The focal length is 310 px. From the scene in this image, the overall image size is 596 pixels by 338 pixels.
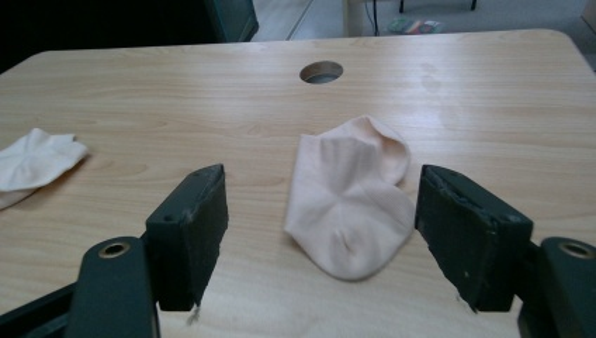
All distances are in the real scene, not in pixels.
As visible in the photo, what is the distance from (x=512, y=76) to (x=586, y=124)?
3.07 inches

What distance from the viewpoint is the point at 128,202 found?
0.253 metres

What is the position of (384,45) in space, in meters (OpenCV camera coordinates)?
(0.105, -0.147, 0.366)

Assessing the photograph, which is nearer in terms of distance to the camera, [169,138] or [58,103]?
[169,138]

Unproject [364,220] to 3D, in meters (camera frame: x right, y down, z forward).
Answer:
(0.045, 0.034, 0.203)

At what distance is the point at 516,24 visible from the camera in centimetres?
155.6

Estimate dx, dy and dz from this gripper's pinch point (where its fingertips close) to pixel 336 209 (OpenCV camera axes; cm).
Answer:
(1.9, 2.2, 10.1)

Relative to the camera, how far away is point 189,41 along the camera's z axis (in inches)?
54.18

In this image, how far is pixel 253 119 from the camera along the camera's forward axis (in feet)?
1.003

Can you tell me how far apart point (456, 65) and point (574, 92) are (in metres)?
0.099

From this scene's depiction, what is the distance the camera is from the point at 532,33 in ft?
1.089

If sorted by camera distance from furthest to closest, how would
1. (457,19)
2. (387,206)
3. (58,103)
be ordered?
(457,19) → (58,103) → (387,206)

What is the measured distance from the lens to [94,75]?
0.444 meters

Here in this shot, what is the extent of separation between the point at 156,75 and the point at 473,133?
0.383m

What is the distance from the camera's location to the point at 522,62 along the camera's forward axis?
298 mm

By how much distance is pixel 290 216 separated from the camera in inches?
8.48

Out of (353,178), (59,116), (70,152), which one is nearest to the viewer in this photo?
(353,178)

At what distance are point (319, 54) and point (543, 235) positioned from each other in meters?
0.292

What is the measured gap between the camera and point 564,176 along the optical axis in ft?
0.669

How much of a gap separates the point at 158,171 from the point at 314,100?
0.163 m

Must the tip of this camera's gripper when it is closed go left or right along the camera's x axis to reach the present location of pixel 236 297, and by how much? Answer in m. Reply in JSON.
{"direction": "left", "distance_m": 0.045}

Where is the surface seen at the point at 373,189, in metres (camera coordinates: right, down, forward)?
(0.055, 0.015, 0.221)

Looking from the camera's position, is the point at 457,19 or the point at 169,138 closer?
the point at 169,138

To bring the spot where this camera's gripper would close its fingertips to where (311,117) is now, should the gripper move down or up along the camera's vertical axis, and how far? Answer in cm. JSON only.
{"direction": "up", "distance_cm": 5.5}

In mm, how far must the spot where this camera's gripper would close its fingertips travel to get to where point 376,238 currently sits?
98

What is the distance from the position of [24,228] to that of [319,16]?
7.019 ft

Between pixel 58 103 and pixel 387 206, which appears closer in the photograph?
pixel 387 206
